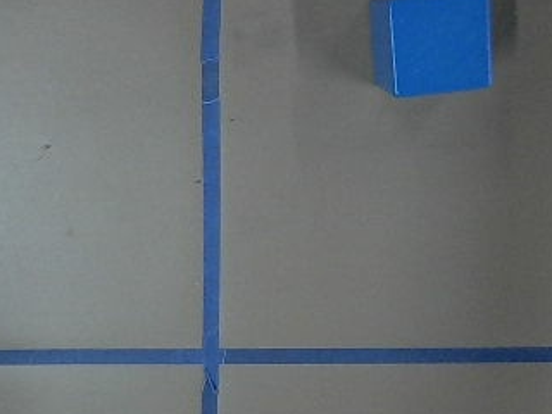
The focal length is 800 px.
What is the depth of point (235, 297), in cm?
47.4
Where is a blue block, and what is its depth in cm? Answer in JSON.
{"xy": [432, 37], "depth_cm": 38.9}
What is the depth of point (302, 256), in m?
0.468
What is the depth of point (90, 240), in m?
0.466
